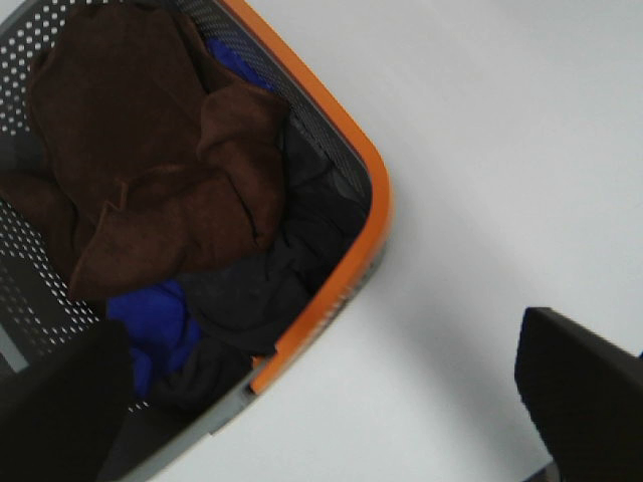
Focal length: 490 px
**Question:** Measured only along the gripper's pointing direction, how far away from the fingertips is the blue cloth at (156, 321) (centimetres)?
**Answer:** 25.8 cm along the approach axis.

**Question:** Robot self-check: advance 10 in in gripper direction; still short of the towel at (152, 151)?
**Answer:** yes

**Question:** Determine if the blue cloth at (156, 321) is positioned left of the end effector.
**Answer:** yes

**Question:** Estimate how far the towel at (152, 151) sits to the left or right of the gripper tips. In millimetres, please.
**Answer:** My estimate is 145 mm to the left.

